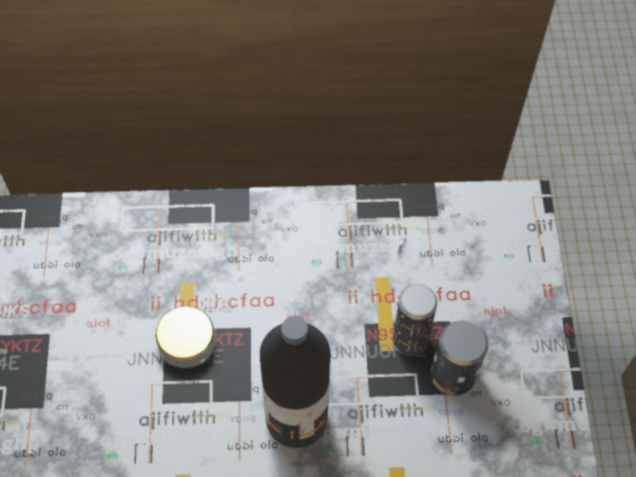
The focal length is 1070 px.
farther object (the bottle at 295,382 | the spot at pixel 254,364) = spot at pixel 254,364
distance between the spot at pixel 254,364 and the bottle at 295,382 (feet) = 0.9
sensor-to-spot at pixel 617,317 distance (feet) = 8.5
measured distance the can at 414,319 to the spot at pixel 626,357 (feet) = 4.1
the can at 414,319 depth from viewpoint (feet) = 4.8
the spot at pixel 626,357 z distance from camera (feet) = 8.3
depth of the spot at pixel 438,348 (feet) = 4.8
viewer distance to the spot at pixel 571,104 (feet) = 9.5
